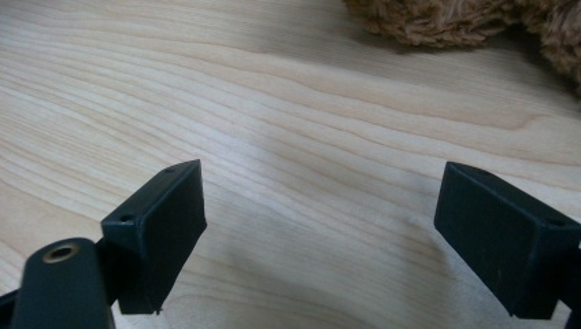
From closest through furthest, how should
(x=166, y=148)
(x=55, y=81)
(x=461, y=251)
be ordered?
(x=461, y=251)
(x=166, y=148)
(x=55, y=81)

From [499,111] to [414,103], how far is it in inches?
1.42

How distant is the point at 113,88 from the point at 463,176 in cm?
17.6

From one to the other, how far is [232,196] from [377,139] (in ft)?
0.220

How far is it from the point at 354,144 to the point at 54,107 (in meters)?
0.163

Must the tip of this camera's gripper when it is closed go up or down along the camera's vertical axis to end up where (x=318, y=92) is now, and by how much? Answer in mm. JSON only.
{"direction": "up", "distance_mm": 42}

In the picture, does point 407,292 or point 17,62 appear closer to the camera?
point 407,292

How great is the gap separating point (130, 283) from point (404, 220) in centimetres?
9.0

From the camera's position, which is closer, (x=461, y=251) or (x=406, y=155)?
(x=461, y=251)

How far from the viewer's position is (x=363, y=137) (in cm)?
13.2

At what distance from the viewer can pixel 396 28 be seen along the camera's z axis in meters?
0.141

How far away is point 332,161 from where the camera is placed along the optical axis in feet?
0.417

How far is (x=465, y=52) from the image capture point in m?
0.152

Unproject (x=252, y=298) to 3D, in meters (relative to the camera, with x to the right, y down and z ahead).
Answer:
(-0.013, 0.046, 0.102)

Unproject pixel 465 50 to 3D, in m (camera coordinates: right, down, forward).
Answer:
(0.091, -0.059, 0.153)

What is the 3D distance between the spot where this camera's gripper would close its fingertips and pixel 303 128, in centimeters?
3.5

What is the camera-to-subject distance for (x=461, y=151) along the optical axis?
123 millimetres

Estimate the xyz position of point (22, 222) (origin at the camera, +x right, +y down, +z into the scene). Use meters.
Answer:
(-0.115, 0.025, 0.127)

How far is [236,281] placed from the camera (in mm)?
106

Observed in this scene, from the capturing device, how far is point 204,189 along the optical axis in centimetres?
12.6

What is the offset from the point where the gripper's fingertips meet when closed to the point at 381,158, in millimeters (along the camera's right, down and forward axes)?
(30, -9, 13)

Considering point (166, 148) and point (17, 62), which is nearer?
point (166, 148)

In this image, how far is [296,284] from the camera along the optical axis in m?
0.103

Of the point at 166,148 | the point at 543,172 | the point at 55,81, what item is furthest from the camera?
the point at 55,81

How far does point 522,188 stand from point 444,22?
0.254 feet

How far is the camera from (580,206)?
0.107 metres

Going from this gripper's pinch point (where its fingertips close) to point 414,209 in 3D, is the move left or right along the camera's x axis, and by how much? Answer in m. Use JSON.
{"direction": "right", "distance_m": 0.038}
